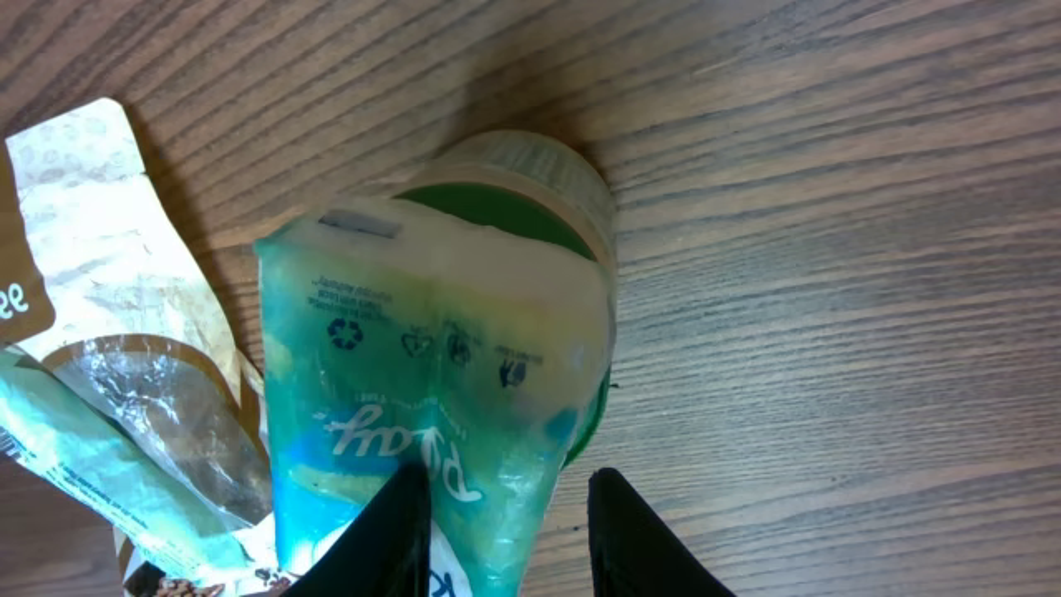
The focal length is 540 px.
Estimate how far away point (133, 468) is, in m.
0.206
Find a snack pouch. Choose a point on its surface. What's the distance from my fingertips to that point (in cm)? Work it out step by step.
Where the fingertips would meet: at (524, 493), depth ≈ 9.5 cm
Snack pouch: at (436, 320), depth ≈ 7.9 cm
Forward = object depth − fingertip depth = 7.9 − 9.5 = -1.6 cm
Right of the fingertips ≈ -1.3 cm
Down from the fingertips ≈ -3.1 cm
Straight-line distance = √(forward² + right² + down²) = √((-1.6)² + (-1.3)² + (-3.1)²) = 3.7 cm
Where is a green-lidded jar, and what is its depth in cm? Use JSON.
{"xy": [509, 181], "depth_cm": 11.5}
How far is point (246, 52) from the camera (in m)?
0.168
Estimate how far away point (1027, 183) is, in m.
0.149
